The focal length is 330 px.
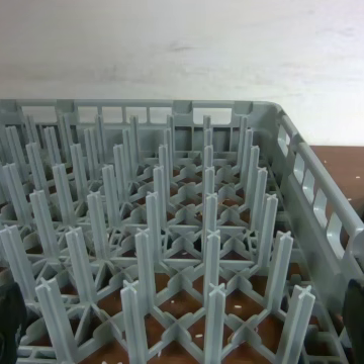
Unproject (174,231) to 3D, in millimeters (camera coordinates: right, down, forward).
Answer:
(-9, 56, 374)

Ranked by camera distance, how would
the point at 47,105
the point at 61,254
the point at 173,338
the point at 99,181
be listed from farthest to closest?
the point at 47,105, the point at 99,181, the point at 61,254, the point at 173,338

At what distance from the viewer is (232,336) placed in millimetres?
259

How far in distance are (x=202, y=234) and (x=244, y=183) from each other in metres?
0.125

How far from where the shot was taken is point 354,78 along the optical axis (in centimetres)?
56.1

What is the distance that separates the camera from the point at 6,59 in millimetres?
586

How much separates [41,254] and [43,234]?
1.62 inches

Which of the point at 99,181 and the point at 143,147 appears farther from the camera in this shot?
the point at 143,147

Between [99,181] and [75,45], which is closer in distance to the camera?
[99,181]

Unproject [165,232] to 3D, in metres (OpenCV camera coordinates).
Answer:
(-0.019, 0.057, 0.376)

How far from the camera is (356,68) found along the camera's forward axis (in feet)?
1.813

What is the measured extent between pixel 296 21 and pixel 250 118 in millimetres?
174

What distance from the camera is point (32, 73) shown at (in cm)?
59.6

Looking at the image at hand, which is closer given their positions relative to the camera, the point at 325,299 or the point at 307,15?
the point at 325,299

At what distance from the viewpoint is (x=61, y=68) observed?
0.587 meters

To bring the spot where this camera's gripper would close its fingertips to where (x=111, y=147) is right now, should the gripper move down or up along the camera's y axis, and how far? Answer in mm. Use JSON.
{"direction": "up", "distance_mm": 91}

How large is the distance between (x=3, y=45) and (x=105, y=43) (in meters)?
0.183

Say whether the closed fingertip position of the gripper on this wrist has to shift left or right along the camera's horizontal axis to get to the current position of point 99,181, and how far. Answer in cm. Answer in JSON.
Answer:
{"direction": "left", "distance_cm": 11.9}

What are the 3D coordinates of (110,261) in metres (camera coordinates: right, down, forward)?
(-0.072, 0.080, 0.333)

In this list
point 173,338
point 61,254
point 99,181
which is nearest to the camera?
point 173,338

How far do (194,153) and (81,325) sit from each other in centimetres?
34.4

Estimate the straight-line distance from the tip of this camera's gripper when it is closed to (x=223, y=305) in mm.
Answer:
116

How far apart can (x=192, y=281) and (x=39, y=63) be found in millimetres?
488

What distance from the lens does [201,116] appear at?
552mm

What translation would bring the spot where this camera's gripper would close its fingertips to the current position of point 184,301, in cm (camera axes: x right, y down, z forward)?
(0.2, 7.5, 20.1)

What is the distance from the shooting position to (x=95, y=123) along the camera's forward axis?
538 millimetres

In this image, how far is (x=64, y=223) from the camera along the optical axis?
38.0 cm
